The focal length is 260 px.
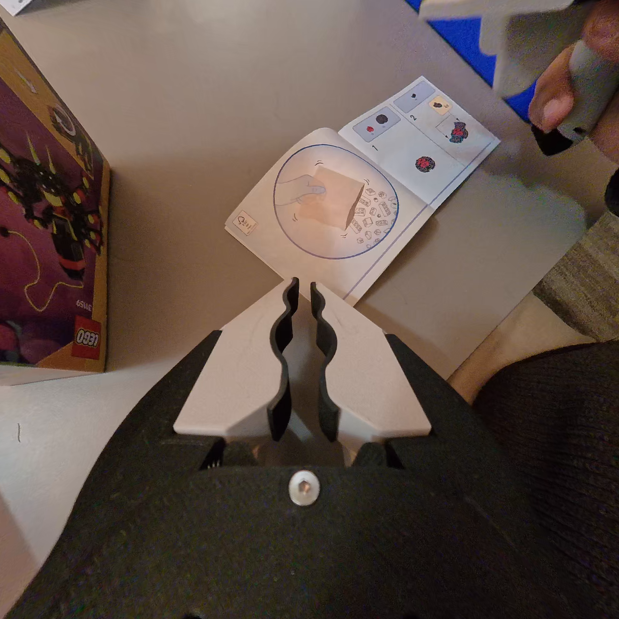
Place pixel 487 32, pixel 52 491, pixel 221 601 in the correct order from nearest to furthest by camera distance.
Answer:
pixel 221 601
pixel 52 491
pixel 487 32

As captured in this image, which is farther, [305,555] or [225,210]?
[225,210]

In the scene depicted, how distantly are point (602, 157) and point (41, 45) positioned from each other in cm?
52.2

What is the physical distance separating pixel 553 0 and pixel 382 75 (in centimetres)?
17.4

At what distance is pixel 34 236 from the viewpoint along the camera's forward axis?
105 millimetres

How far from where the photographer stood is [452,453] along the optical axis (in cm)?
6.0

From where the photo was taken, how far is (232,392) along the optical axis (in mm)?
74

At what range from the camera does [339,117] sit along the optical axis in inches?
9.04

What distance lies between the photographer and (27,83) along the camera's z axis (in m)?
0.113

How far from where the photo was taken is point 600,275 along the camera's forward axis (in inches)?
47.54

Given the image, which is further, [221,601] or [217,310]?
[217,310]

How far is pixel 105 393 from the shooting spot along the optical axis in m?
0.140

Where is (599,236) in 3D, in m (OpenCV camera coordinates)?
(1.419, -0.361, 1.283)

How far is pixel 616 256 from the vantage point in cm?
125.9

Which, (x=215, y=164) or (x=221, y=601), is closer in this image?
(x=221, y=601)

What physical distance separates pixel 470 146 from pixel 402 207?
0.461ft

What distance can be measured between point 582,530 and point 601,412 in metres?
0.068

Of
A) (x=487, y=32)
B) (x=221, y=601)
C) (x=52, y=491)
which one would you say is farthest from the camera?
(x=487, y=32)

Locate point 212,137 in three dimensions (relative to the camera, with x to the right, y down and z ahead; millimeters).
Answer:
(-74, -132, 200)

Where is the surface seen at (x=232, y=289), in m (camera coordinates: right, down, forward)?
(-0.050, -0.013, 0.169)

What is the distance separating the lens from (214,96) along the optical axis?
21.2 cm

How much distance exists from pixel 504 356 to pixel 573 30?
197mm

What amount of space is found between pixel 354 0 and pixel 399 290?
1.094 ft
